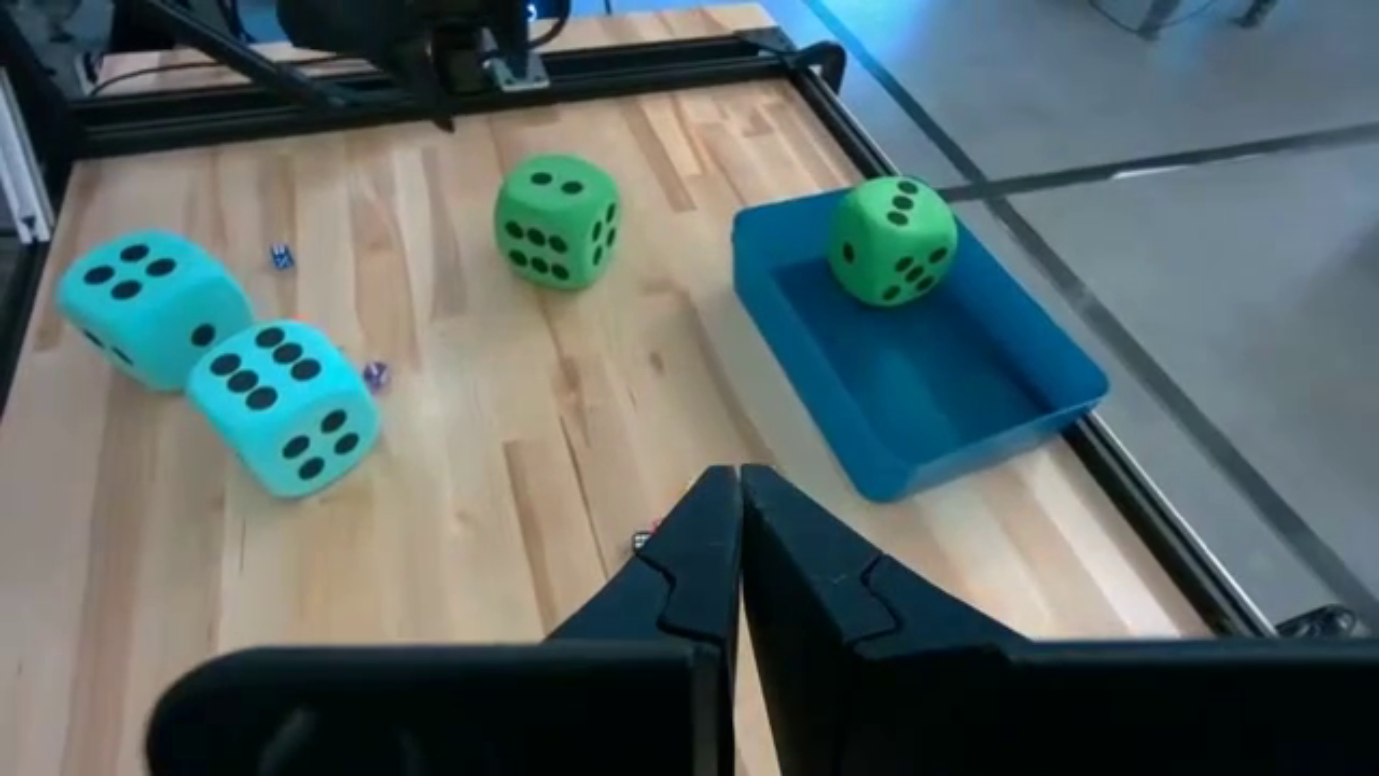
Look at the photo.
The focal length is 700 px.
> Suppose the planner flips the frame vertically. Which side, right or left, holds the dice @ column 151, row 298?
left
> Would the claim 'the die @ column 556, row 197 sits to the left of the dice @ column 151, row 298 from the camera's view' be accurate?
no
